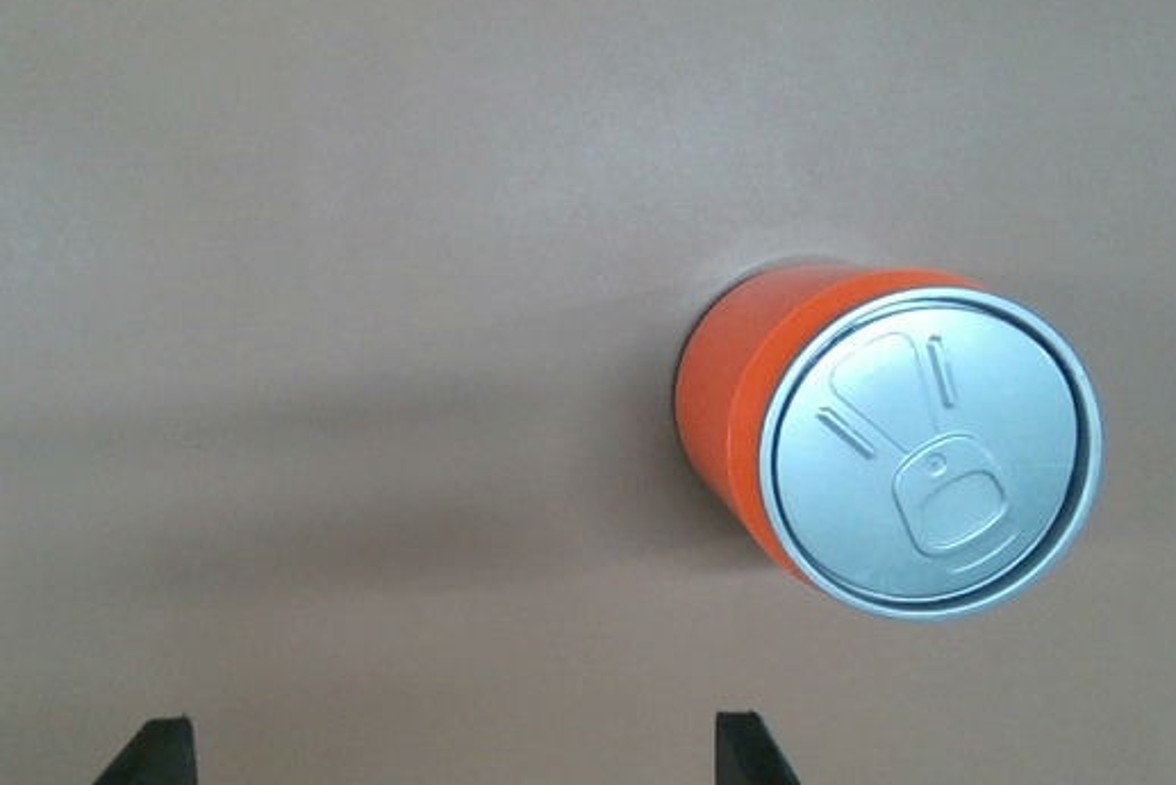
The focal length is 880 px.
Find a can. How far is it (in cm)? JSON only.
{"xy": [897, 424], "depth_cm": 42.2}
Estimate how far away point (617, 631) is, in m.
0.659
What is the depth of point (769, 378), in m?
0.436
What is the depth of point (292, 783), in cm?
69.0
